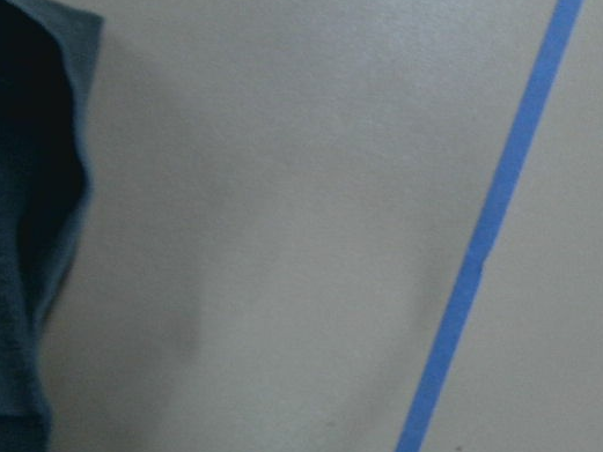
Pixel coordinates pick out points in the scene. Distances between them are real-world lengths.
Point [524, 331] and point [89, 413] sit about 7.0 in from each other.
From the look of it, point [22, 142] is 7.4 in from the camera.
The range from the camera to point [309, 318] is 8.3 in.
